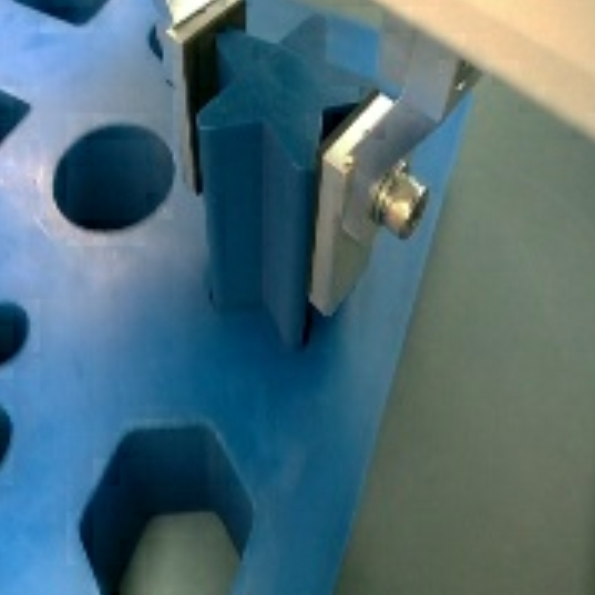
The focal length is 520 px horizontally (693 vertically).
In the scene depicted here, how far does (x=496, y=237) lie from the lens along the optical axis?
9.84 inches

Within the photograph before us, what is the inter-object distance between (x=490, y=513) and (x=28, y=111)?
204 millimetres

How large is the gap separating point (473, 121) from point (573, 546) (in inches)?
6.72

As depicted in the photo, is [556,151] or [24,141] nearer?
[24,141]

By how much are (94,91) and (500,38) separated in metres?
0.166

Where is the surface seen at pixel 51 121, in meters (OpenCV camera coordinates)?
(-0.092, -0.050, 0.187)

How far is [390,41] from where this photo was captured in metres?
0.103

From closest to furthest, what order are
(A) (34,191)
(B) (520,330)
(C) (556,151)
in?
1. (A) (34,191)
2. (B) (520,330)
3. (C) (556,151)

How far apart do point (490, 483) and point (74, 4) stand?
0.798 ft

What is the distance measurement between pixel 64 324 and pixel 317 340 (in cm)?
7.4

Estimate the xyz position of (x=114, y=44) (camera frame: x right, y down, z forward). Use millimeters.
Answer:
(-76, -79, 212)

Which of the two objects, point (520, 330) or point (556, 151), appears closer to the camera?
point (520, 330)

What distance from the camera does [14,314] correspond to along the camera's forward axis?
0.489 feet

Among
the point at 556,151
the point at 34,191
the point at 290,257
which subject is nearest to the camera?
the point at 290,257

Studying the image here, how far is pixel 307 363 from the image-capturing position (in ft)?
0.487

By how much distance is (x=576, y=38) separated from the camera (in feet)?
0.225

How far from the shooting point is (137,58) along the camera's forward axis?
0.209m

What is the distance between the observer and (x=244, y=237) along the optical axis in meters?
0.132

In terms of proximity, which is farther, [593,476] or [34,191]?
[593,476]

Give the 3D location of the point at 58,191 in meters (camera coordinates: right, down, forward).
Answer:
(-0.084, -0.028, 0.176)

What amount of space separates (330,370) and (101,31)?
6.02 inches

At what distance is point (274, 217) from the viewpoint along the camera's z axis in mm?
124

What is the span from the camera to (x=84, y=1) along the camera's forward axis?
0.243 meters
